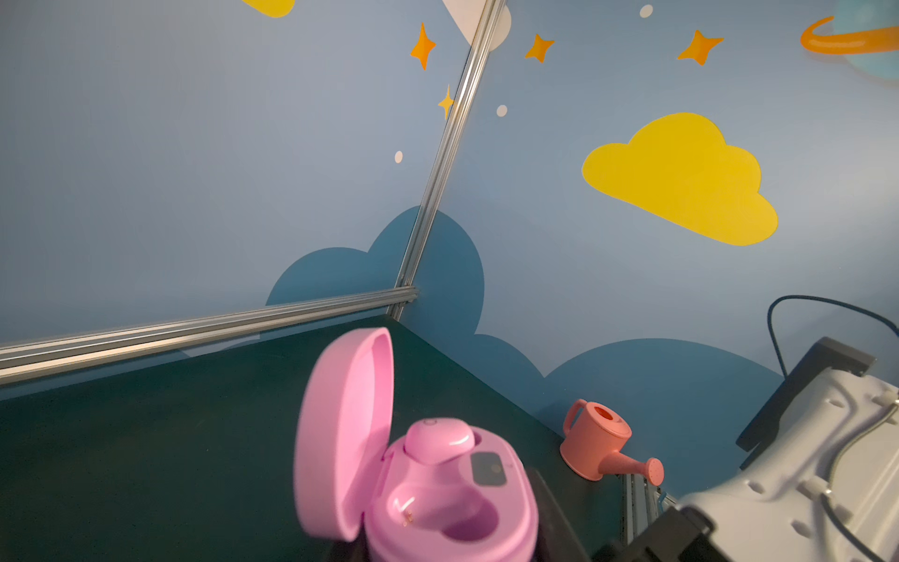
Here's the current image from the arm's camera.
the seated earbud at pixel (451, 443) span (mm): 20
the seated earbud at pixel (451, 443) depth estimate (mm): 89
